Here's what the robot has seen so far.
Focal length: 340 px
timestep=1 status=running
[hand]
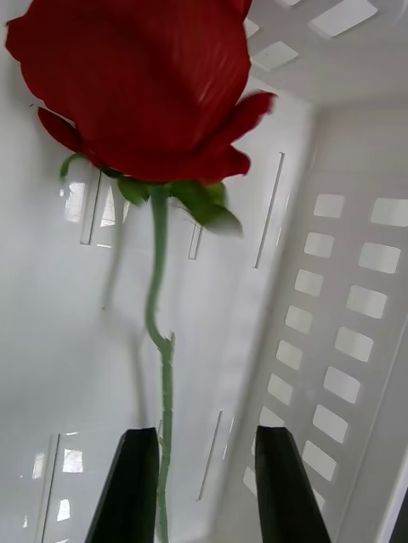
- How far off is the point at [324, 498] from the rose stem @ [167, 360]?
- 123 millimeters
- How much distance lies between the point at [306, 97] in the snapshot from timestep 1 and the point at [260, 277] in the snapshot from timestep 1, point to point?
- 112 millimeters
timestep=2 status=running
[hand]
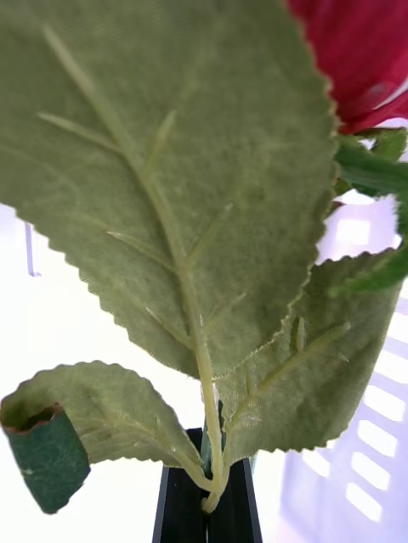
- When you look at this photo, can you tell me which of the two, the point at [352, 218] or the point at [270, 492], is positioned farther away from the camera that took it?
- the point at [270, 492]
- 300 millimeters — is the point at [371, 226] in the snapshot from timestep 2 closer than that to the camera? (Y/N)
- Y
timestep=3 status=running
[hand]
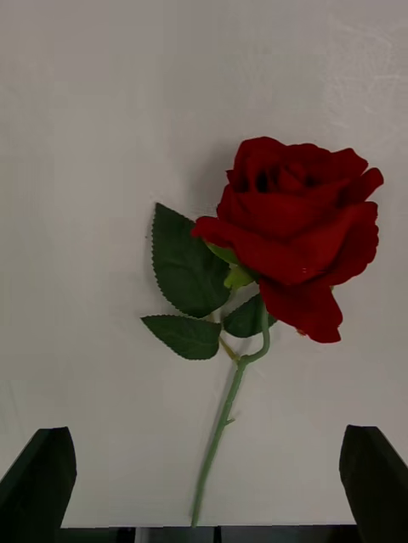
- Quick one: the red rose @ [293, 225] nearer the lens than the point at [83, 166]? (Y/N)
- Y
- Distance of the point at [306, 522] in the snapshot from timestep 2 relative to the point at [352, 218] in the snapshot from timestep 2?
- 231 millimeters
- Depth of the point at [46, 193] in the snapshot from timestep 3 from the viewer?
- 192 millimeters
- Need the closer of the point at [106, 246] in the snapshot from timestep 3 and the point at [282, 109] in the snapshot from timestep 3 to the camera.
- the point at [282, 109] in the snapshot from timestep 3
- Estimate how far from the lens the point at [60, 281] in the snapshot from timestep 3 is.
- 215 millimeters
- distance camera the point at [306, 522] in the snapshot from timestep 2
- 254 millimeters
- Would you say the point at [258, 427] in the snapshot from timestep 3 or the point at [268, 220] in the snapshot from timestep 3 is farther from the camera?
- the point at [258, 427] in the snapshot from timestep 3
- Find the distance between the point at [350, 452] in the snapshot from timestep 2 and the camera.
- 225 millimeters
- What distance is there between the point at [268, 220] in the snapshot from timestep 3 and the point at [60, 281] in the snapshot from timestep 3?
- 139 millimeters
